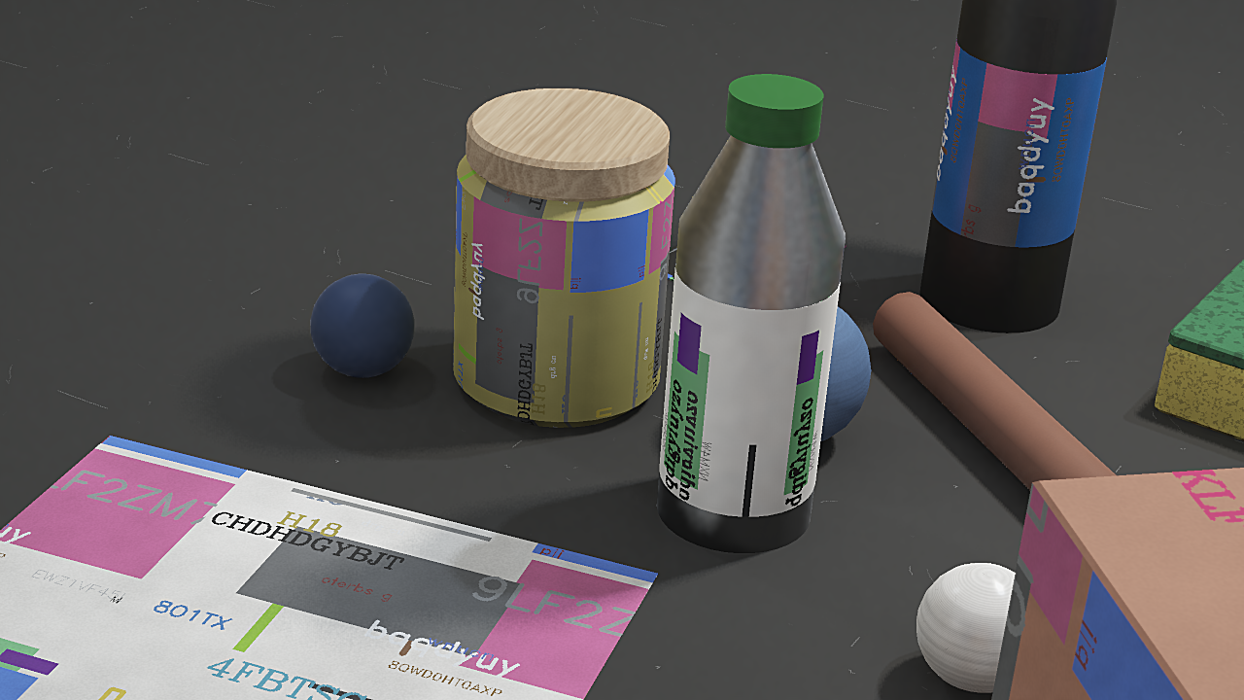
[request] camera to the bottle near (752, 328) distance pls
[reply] 63.4 cm
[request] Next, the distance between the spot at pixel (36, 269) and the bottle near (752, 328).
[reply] 34.8 cm
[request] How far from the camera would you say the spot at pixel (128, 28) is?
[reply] 108.4 cm
